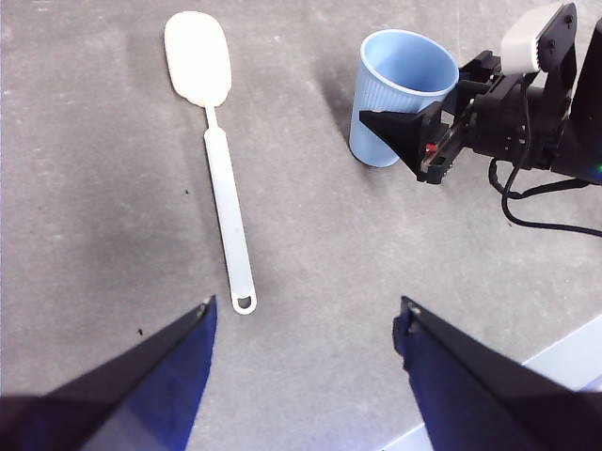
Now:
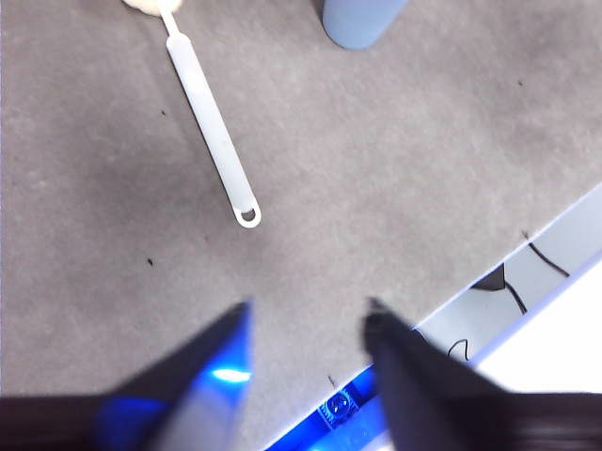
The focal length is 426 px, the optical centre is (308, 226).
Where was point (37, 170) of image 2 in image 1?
[56, 223]
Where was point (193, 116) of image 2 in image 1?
[213, 199]
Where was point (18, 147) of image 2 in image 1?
[44, 199]
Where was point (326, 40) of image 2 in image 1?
[345, 155]
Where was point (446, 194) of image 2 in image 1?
hidden
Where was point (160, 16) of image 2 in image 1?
[203, 107]
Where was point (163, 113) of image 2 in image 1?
[186, 192]
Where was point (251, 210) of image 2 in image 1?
[248, 298]
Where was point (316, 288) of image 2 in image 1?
[295, 388]
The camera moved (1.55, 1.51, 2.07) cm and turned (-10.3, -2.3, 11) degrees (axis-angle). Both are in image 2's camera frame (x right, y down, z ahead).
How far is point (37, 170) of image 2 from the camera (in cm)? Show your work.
Match in image 1: (56, 223)
Lens distortion: small
Without the rotation = (56, 223) rotated by (10.3, 2.3, -11) degrees = (73, 193)
Parallax in x = 73 - 37 = 36 px
Pixels from centre = 73 - 308 = -235 px
Depth = (focal length · move right - pixels from centre · move ahead) / parallax = (426 · 1.55 - (-235) · 2.07) / 36 = (660.3 - (-486.45)) / 36 = 1146.75 / 36 = 31.9 cm
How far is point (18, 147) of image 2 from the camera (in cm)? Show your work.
Match in image 1: (44, 199)
Lens distortion: small
Without the rotation = (44, 199) rotated by (10.3, 2.3, -11) degrees = (55, 172)
Parallax in x = 55 - 18 = 37 px
Pixels from centre = 55 - 308 = -253 px
Depth = (focal length · move right - pixels from centre · move ahead) / parallax = (426 · 1.55 - (-253) · 2.07) / 37 = (660.3 - (-523.71)) / 37 = 1184.01 / 37 = 32.0 cm
